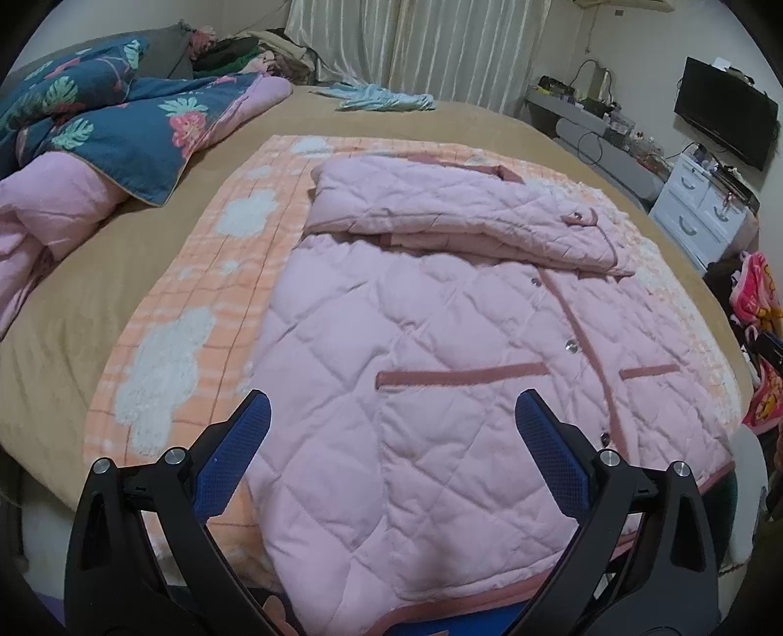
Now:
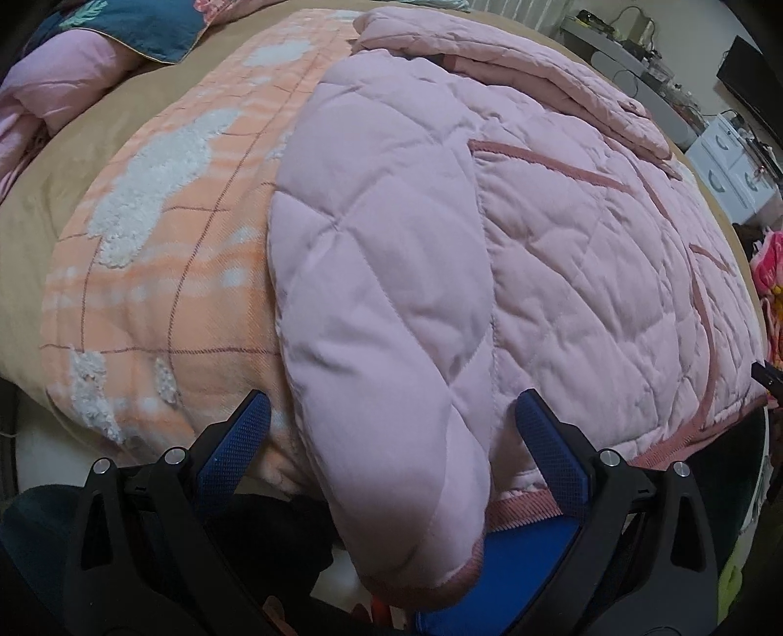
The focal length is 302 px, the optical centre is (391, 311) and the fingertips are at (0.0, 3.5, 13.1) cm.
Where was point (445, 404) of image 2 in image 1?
[346, 563]
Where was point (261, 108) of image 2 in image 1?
[229, 314]
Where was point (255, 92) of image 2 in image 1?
[224, 290]
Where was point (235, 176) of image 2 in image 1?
[218, 396]
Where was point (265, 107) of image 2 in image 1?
[233, 312]
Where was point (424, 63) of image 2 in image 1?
[362, 249]
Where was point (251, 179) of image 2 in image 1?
[230, 401]
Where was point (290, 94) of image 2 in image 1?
[252, 293]
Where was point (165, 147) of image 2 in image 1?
[161, 346]
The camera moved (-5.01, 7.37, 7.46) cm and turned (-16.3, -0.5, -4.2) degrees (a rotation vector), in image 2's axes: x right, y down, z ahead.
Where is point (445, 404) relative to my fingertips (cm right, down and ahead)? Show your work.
In image 1: (346, 563)
Lens distortion: too large to triangulate
Depth ≈ 8.3 cm
Right of the camera ≈ 1.6 cm
Down from the camera ≈ 2.7 cm
From the fingertips = (right, down, depth) − fingertips = (1.6, 2.7, 8.3) − (0.0, 3.5, 13.1) = (1.6, -0.8, -4.8) cm
If I closed now, would that point be between the fingertips? no
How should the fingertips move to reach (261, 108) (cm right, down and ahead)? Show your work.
In image 1: (229, 314)
Lens distortion: too large to triangulate
Depth ≈ 17.8 cm
Right of the camera ≈ -10.0 cm
Down from the camera ≈ -15.7 cm
From the fingertips = (right, down, depth) − fingertips = (-10.0, -15.7, 17.8) − (0.0, 3.5, 13.1) = (-10.0, -19.2, 4.7) cm
If I closed now, would that point be between the fingertips? no
